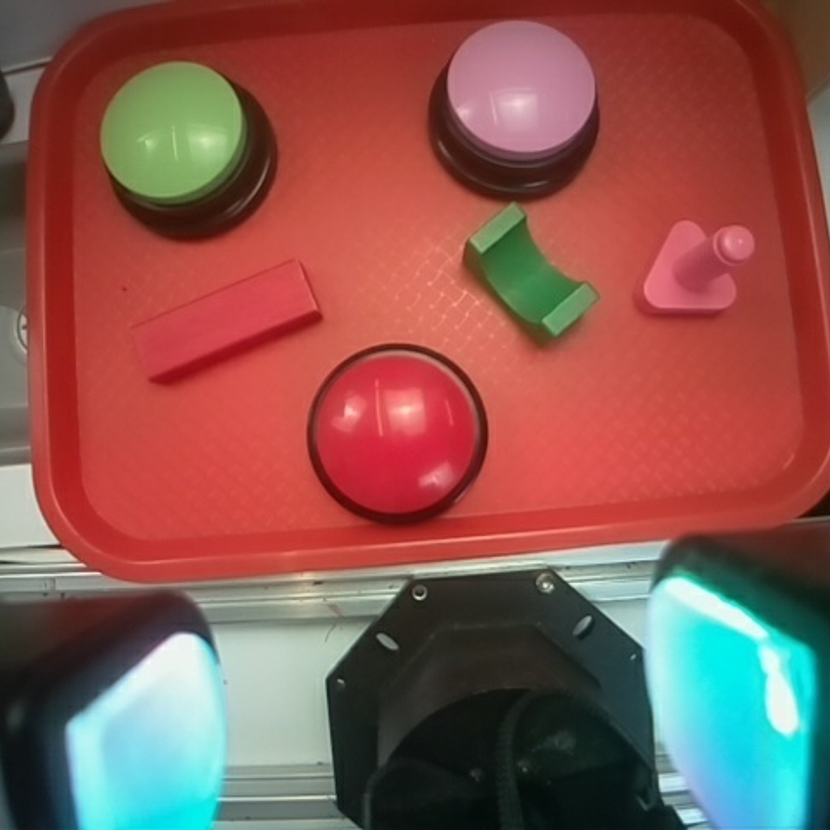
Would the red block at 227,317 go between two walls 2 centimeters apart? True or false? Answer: False
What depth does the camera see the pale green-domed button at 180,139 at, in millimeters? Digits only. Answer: 259
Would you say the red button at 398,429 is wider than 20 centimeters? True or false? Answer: False
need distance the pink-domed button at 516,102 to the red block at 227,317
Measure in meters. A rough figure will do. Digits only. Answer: 0.17
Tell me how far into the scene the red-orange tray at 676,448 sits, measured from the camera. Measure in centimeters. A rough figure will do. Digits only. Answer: 29
